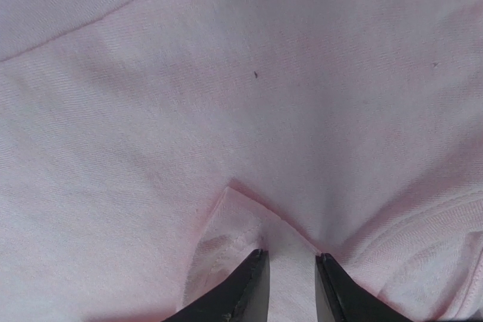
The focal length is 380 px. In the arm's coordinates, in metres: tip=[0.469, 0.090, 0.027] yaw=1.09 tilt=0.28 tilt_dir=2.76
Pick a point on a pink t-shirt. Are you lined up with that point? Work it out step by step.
Pink t-shirt: at (157, 135)
Where the gripper would land: (289, 249)
Gap right in the picture ≈ -0.043 m
Gap up in the picture ≈ 0.048 m
Picture right, in the arm's axes = (cos(yaw), sin(yaw)) = (cos(1.09), sin(1.09)) = (0.462, 0.887)
Picture up, in the arm's axes = (-sin(yaw), cos(yaw)) = (-0.887, 0.462)
Move = gap right * picture right + gap up * picture up = -0.043 * (0.462, 0.887) + 0.048 * (-0.887, 0.462) = (-0.062, -0.016) m
Goal = tip + move = (0.469, 0.090) + (-0.062, -0.016) = (0.407, 0.074) m
Distance to move = sqrt((-0.062)^2 + (-0.016)^2) = 0.064 m
Lined up (within 0.02 m)? 0.064 >= 0.02, so no
